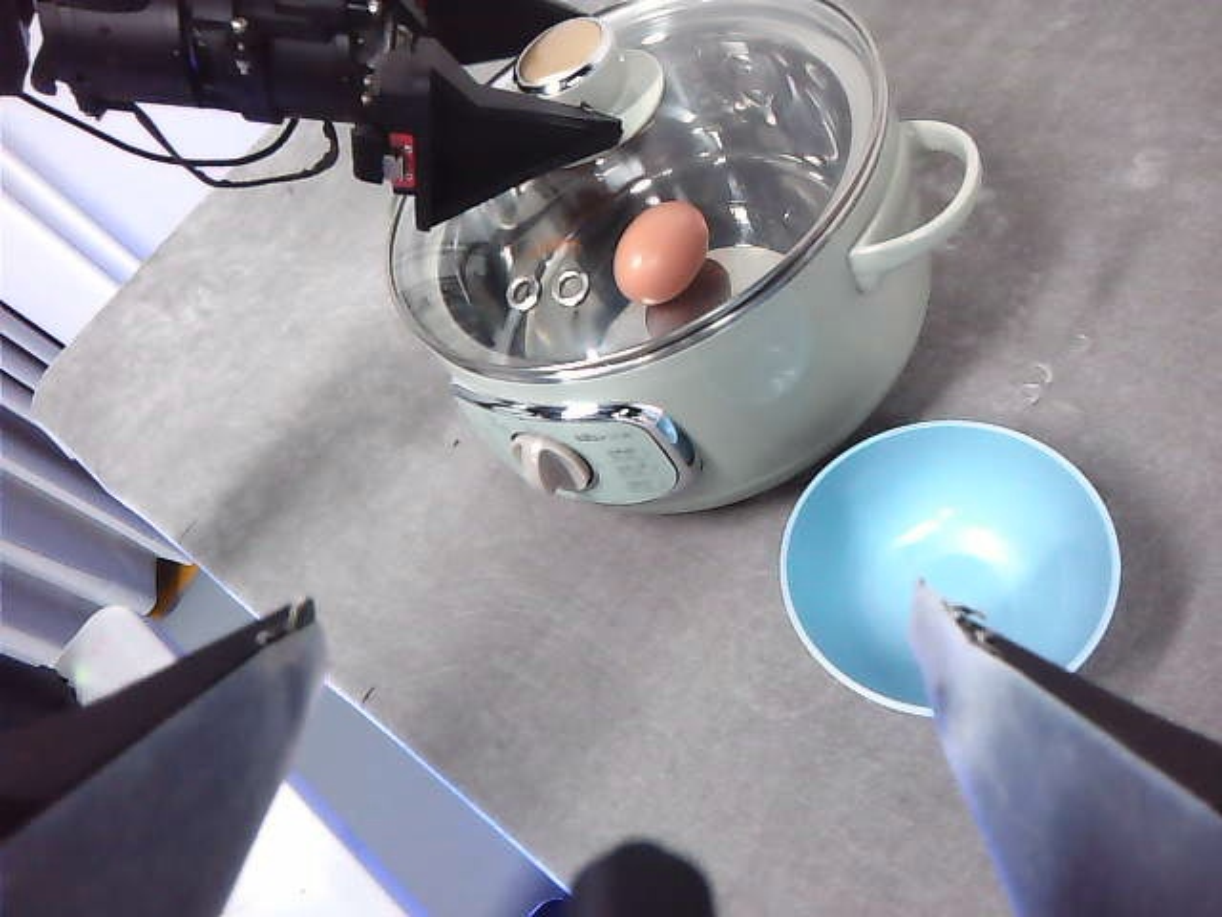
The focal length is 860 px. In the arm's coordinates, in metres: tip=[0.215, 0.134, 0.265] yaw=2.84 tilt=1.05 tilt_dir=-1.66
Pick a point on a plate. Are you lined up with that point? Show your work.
Plate: pixel (949, 562)
Spot straight below the gripper: (849, 906)
Offset right in the picture ≈ 0.064 m
Offset up in the picture ≈ 0.125 m
Picture right, in the arm's axes = (cos(yaw), sin(yaw)) = (cos(2.84), sin(2.84)) = (-0.955, 0.297)
Picture up, in the arm's axes = (-sin(yaw), cos(yaw)) = (-0.297, -0.955)
Move = offset right × picture right + offset up × picture up = 0.064 × (-0.955, 0.297) + 0.125 × (-0.297, -0.955) = (-0.098, -0.100) m
New position = tip + move = (0.215, 0.134) + (-0.098, -0.100) = (0.117, 0.034) m
Length of the move = √((-0.098)² + (-0.100)²) = 0.140 m
Lined up (within 0.02 m)? 0.140 ≥ 0.02, so no
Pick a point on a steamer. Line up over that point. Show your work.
Steamer: pixel (764, 381)
Spot straight below the gripper: (849, 906)
Offset right in the picture ≈ 0.006 m (measured in the arm's xy plane; from this camera angle, the point appears left of the landing spot)
Offset up in the picture ≈ 0.173 m
Picture right, in the arm's axes = (cos(yaw), sin(yaw)) = (cos(2.84), sin(2.84)) = (-0.955, 0.297)
Picture up, in the arm's axes = (-sin(yaw), cos(yaw)) = (-0.297, -0.955)
Move = offset right × picture right + offset up × picture up = 0.006 × (-0.955, 0.297) + 0.173 × (-0.297, -0.955) = (-0.057, -0.163) m
New position = tip + move = (0.215, 0.134) + (-0.057, -0.163) = (0.158, -0.029) m
Length of the move = √((-0.057)² + (-0.163)²) = 0.173 m
Lined up already (within 0.02 m)? 0.173 ≥ 0.02, so no
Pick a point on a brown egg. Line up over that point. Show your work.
Brown egg: pixel (663, 253)
Spot straight below the gripper: (849, 906)
Offset right in the picture ≈ -0.037 m
Offset up in the picture ≈ 0.276 m
Picture right, in the arm's axes = (cos(yaw), sin(yaw)) = (cos(2.84), sin(2.84)) = (-0.955, 0.297)
Picture up, in the arm's axes = (-sin(yaw), cos(yaw)) = (-0.297, -0.955)
Move = offset right × picture right + offset up × picture up = -0.037 × (-0.955, 0.297) + 0.276 × (-0.297, -0.955) = (-0.047, -0.275) m
New position = tip + move = (0.215, 0.134) + (-0.047, -0.275) = (0.168, -0.141) m
Length of the move = √((-0.047)² + (-0.275)²) = 0.279 m
Lined up already (within 0.02 m)? 0.279 ≥ 0.02, so no
